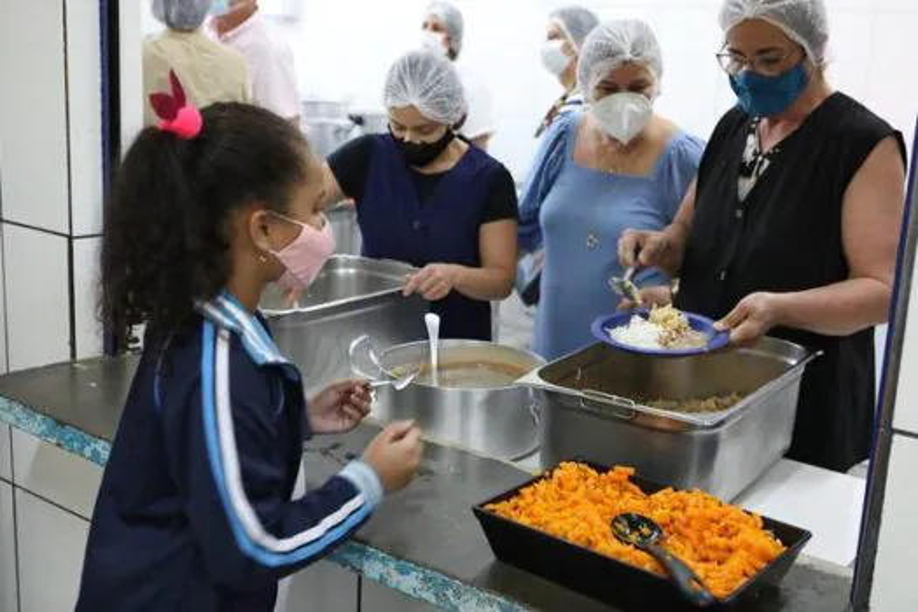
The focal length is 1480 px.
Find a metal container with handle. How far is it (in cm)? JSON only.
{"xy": [672, 436], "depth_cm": 222.4}
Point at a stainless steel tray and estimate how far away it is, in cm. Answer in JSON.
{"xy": [672, 380], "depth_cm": 259.4}
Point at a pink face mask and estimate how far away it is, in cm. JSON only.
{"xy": [305, 254], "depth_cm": 210.2}
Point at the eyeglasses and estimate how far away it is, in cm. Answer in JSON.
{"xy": [756, 63], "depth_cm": 280.7}
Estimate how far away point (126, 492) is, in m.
2.09
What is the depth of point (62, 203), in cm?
274.0
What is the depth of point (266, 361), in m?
2.02
